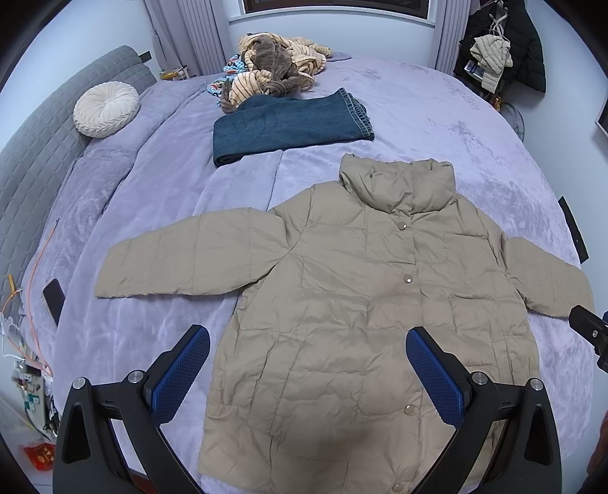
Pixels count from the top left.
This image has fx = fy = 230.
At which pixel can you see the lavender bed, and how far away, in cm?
(x=437, y=124), 57.3 cm

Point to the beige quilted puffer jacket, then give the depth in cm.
(x=364, y=304), 31.6 cm

